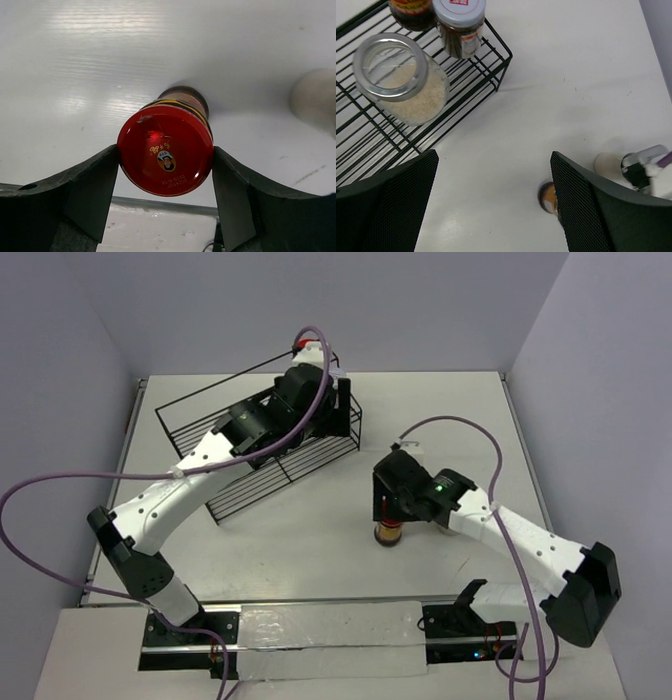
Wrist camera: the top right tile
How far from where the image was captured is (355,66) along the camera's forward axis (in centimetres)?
20.0

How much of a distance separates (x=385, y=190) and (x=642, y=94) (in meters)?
0.625

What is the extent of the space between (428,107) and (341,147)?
0.276m

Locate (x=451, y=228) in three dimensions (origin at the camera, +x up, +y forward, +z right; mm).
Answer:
(-206, 416, -104)

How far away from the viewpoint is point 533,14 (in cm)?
52.0

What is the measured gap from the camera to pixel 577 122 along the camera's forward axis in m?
0.499

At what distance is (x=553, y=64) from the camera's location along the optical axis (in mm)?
509

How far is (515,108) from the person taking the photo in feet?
1.563

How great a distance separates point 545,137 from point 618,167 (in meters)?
0.158

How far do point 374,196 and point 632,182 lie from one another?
44.4 centimetres

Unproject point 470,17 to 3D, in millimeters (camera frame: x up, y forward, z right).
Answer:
(123, 241, -38)

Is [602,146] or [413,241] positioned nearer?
[413,241]

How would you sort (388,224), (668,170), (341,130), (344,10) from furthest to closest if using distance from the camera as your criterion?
(344,10) → (341,130) → (668,170) → (388,224)

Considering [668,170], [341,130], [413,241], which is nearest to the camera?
[413,241]

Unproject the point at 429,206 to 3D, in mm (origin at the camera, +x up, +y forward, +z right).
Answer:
(-161, 414, -147)

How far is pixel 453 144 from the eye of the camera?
1.445 ft

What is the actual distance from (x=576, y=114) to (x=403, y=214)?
0.464 metres

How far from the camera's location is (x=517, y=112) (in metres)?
0.475

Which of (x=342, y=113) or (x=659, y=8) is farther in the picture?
(x=659, y=8)

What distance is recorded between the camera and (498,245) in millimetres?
428

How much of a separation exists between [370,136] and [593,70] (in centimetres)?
52.4

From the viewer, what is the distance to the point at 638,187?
395 millimetres

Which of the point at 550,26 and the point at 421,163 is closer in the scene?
the point at 421,163
